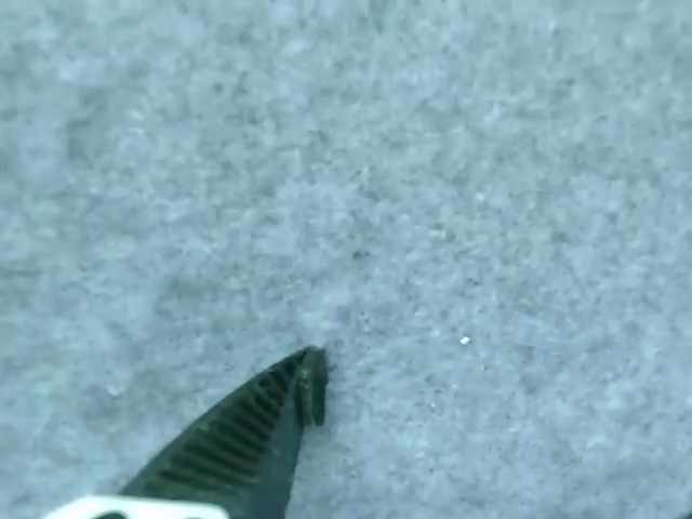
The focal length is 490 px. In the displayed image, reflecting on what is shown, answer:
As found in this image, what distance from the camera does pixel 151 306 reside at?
11.0 centimetres

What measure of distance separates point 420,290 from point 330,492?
54 mm

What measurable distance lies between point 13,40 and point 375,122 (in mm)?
77

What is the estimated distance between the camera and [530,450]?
12.3 cm

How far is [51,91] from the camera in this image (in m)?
0.102

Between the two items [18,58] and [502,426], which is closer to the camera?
[18,58]

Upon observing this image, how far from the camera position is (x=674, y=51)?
0.115 metres

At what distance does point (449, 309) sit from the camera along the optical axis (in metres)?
0.117

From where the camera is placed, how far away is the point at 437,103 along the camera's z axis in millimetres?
111

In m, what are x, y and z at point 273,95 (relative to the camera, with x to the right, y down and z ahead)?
(-0.019, -0.036, 0.107)

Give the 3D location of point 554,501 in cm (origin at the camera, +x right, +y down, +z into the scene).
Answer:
(5.0, 6.2, 12.5)

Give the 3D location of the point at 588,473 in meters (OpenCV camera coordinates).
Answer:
(0.059, 0.055, 0.125)

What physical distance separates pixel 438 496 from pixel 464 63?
0.341 feet

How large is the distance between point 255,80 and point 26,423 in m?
0.092

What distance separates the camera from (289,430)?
97mm

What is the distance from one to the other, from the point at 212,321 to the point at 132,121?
47 mm

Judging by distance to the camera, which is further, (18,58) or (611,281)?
(611,281)

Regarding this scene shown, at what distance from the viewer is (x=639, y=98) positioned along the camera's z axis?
11.6 cm

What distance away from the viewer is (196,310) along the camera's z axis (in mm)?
111

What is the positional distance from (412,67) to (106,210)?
0.242 ft
